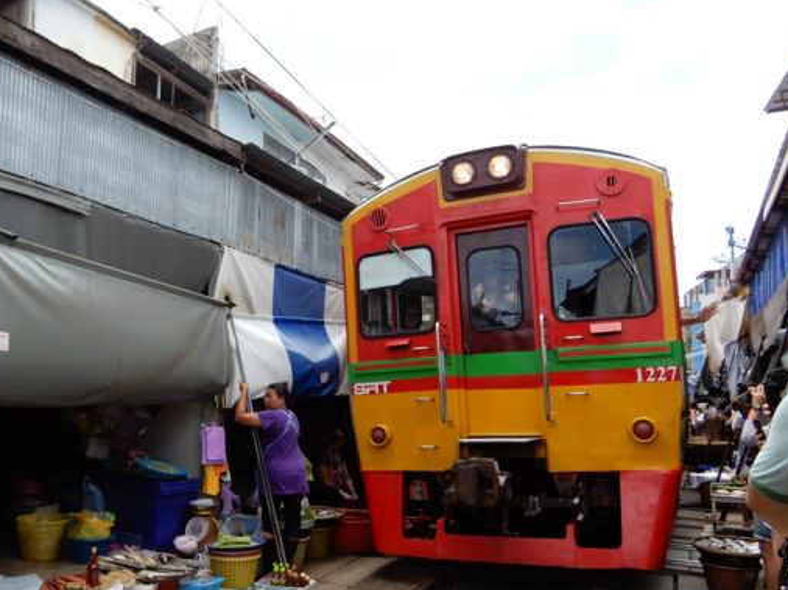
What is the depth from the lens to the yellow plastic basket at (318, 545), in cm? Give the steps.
Edge pixels: (320, 527), (320, 560)
Actual span parallel to the image plane ≈ 36.3 cm
Span in the image = 560 - 527 = 33 px
Focal length ≈ 680 px
Distance = focal length * actual span / span in the image = 680 * 36.3 / 33 = 748.0 cm
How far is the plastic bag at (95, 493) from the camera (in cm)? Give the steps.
Edge pixels: (90, 479), (90, 511)
Actual span parallel to the image plane ≈ 29.2 cm
Span in the image = 511 - 479 = 32 px
Distance = focal length * actual span / span in the image = 680 * 29.2 / 32 = 620.5 cm
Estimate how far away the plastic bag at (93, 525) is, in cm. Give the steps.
Edge pixels: (68, 523), (112, 529)
Actual span parallel to the image plane ≈ 38.4 cm
Span in the image = sqrt((112 - 68)^2 + (529 - 523)^2) = 44 px
Distance = focal length * actual span / span in the image = 680 * 38.4 / 44 = 593.5 cm
